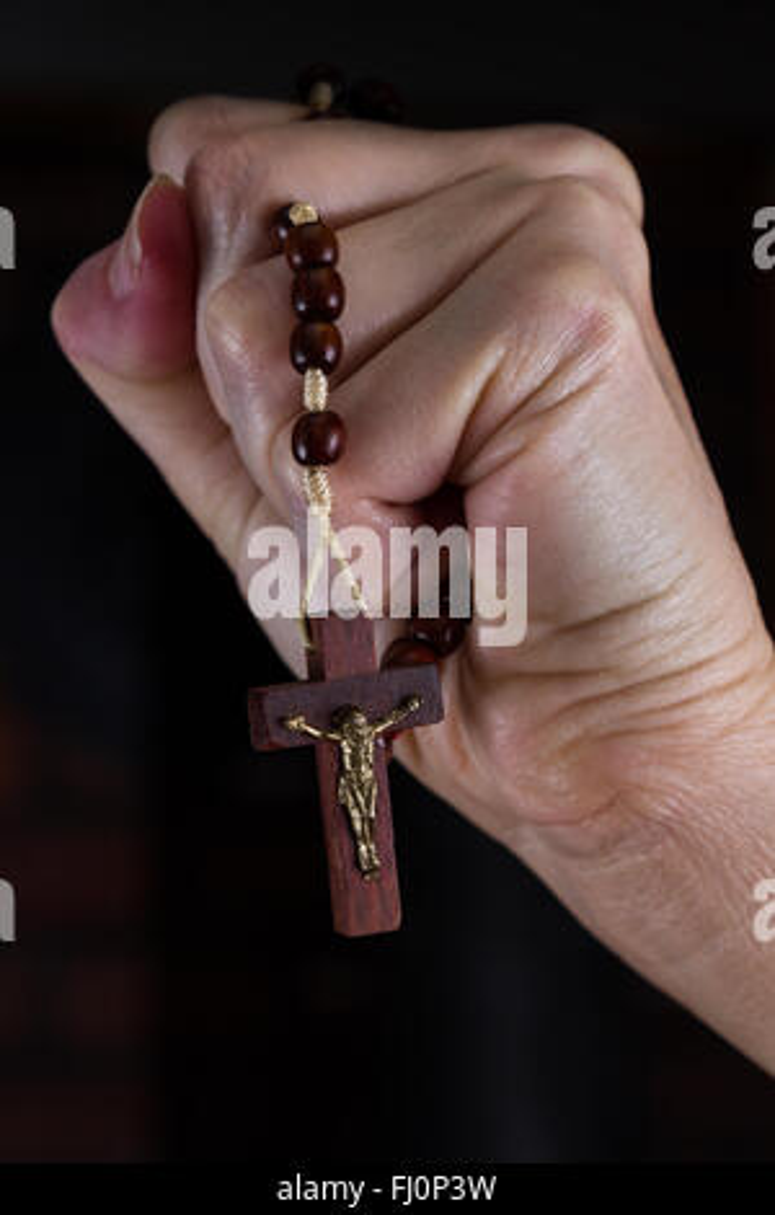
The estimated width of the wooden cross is 0.026 m.
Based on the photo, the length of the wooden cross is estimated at 0.045 m.
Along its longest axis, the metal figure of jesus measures 0.025 m.
